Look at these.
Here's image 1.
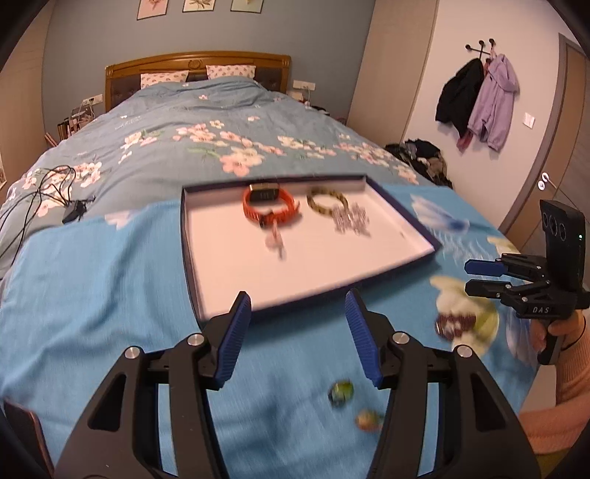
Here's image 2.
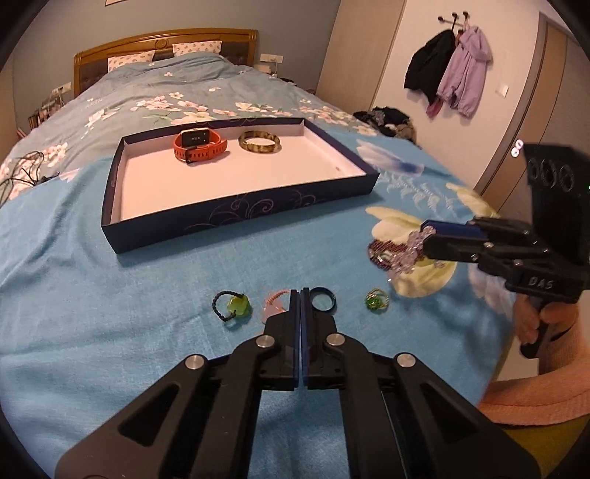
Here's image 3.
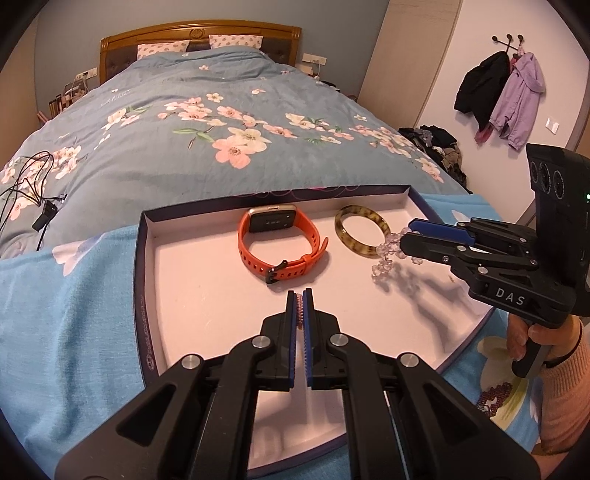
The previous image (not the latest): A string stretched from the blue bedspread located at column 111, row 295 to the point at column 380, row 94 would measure 219.2 cm.
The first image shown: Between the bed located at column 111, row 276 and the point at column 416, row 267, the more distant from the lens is the point at column 416, row 267.
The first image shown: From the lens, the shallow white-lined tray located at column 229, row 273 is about 21.1 cm away.
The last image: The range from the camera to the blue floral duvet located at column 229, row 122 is 45.8 cm.
